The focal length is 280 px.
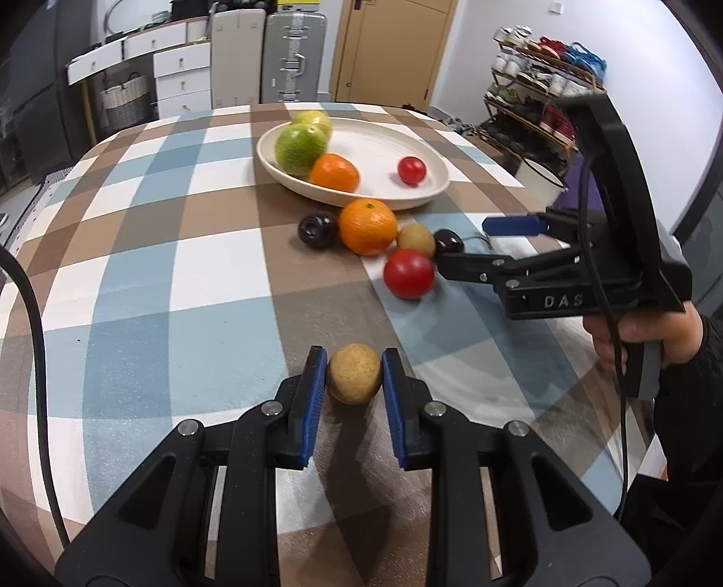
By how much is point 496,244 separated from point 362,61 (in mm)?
2161

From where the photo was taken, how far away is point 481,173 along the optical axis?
0.35 m

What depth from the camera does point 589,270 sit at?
102mm

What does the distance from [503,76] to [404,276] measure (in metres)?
1.68

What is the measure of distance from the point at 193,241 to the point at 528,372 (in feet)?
0.84

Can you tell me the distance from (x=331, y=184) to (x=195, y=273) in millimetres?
120

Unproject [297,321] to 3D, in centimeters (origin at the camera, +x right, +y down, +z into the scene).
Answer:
(-3.2, 2.1, 15.5)

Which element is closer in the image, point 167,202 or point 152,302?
point 152,302

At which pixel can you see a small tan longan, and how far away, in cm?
[354, 373], 10.8 cm

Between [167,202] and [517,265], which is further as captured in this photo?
[167,202]

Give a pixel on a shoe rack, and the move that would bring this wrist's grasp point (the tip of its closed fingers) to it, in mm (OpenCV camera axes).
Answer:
(537,90), offset (933, -1011, 782)

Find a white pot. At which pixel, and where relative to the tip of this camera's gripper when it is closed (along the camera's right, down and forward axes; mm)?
(540,180), offset (797, -473, 803)

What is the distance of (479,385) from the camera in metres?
0.14

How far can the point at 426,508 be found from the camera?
0.318ft

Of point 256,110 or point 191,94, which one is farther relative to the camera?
point 191,94

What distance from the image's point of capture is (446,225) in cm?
24.1

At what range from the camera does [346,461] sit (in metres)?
0.11

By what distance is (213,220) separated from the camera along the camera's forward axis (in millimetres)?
196

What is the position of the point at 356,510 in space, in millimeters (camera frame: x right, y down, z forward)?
(1, 103, 94)

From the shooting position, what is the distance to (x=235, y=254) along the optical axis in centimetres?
17.7
